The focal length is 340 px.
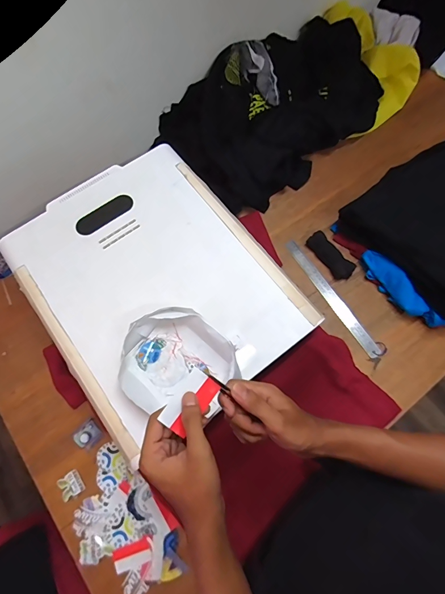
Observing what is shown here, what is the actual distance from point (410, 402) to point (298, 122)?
2.182 feet

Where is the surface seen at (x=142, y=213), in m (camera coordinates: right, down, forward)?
(-0.157, -0.164, 0.674)

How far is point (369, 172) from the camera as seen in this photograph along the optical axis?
2.920 ft

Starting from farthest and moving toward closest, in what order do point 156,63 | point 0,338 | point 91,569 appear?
point 156,63 > point 0,338 > point 91,569

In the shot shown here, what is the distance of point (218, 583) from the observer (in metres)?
0.32

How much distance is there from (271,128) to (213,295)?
44.2 centimetres

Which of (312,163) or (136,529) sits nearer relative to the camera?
(136,529)

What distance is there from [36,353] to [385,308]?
0.78m

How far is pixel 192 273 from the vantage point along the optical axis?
0.64 metres

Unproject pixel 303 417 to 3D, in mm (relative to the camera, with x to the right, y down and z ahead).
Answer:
(94, 139, 397)

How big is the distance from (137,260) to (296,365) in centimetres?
38.2

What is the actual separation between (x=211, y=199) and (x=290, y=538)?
57.6 centimetres

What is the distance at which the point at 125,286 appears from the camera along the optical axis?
632 millimetres

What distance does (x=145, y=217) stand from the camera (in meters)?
0.67

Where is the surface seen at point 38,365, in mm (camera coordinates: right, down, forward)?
(-404, 150, 753)

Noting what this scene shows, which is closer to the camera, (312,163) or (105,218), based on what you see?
(105,218)

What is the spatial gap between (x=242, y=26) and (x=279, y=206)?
595 mm

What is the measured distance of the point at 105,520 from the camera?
0.62 meters

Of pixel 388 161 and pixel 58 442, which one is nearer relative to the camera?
pixel 58 442

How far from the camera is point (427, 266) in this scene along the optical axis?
689 millimetres

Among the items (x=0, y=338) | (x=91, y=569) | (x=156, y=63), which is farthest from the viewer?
(x=156, y=63)

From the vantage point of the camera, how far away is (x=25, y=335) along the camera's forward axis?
0.78 meters

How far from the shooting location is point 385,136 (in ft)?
3.06
